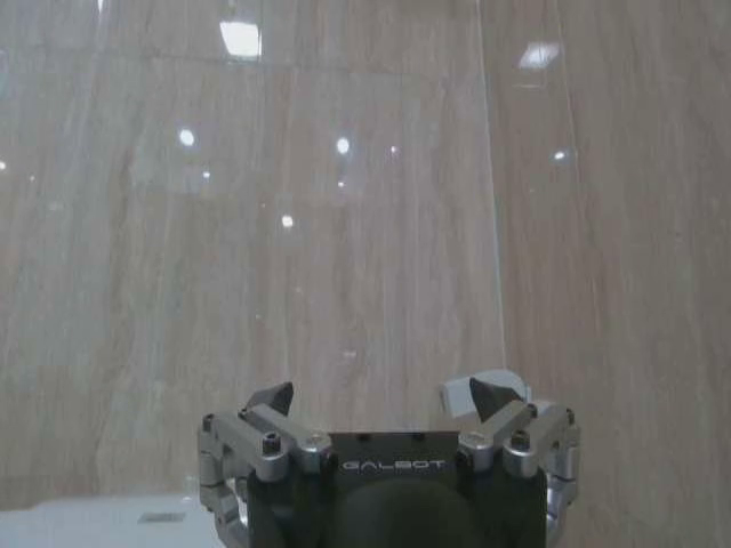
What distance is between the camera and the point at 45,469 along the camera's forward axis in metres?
0.585

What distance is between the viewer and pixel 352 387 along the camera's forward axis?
66.2cm

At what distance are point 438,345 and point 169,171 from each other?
56.7 cm

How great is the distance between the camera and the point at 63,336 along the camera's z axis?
624 millimetres

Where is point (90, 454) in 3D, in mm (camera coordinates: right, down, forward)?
(-454, 215, 595)

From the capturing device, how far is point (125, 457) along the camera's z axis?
601 mm

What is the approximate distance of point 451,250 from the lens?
28.35 inches

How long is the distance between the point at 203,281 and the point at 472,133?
1.898 feet

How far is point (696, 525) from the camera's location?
0.322m

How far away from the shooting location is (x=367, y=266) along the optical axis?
0.701m

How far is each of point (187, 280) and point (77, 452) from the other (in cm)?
26.7

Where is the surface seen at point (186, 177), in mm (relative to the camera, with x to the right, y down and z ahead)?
(-348, -147, 701)

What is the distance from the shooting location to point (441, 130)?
2.532ft

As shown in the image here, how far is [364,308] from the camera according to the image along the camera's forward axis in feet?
2.261

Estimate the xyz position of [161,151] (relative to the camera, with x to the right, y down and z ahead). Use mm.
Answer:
(-400, -186, 707)

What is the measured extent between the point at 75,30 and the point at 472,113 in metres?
0.819
